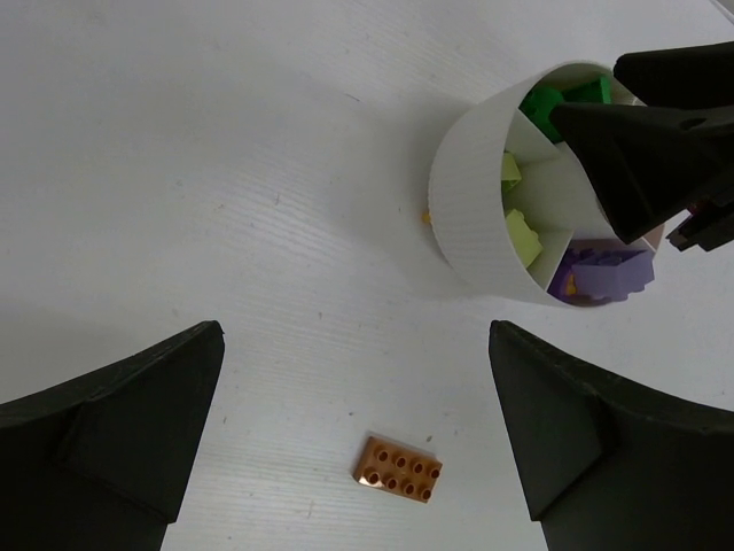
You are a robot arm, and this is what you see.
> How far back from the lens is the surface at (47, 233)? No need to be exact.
236 mm
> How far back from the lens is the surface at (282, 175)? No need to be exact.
287 mm
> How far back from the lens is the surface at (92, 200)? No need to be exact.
243 mm
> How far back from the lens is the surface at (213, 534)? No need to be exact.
280 mm
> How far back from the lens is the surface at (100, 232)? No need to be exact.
246 mm
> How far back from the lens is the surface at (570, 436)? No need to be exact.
89 mm
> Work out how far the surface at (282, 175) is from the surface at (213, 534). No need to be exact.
231 mm
